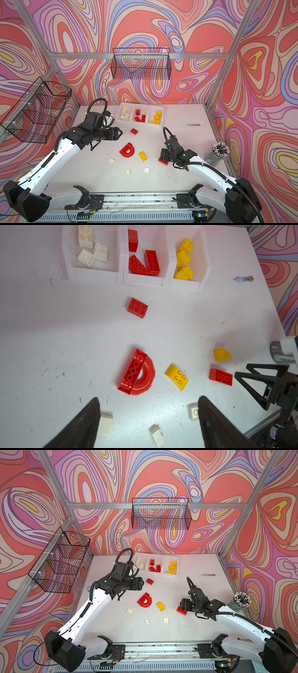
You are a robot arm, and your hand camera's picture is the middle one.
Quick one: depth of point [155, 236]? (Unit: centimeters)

Approx. 37.9 centimeters

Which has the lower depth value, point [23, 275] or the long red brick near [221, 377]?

Point [23, 275]

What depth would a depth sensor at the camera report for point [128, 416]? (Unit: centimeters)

Approx. 29.4 centimeters

